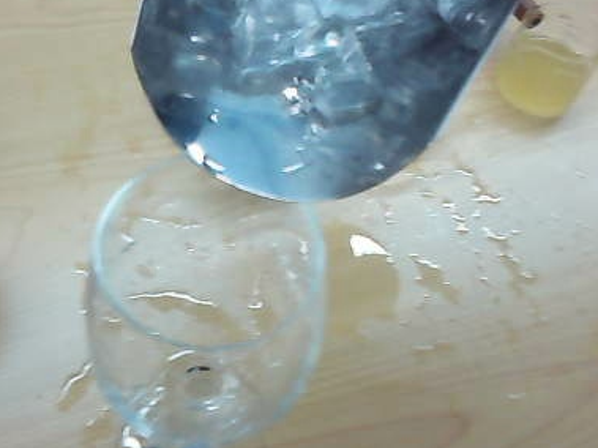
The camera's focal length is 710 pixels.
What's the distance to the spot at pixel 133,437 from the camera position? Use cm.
About 36.1 centimeters

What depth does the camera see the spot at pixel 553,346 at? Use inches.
About 16.9 inches

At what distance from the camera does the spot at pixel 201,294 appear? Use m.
About 0.412 meters

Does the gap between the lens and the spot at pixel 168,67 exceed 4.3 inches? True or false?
True

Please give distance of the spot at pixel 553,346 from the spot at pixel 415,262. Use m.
About 0.088 meters

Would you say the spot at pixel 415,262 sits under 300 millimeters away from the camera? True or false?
False

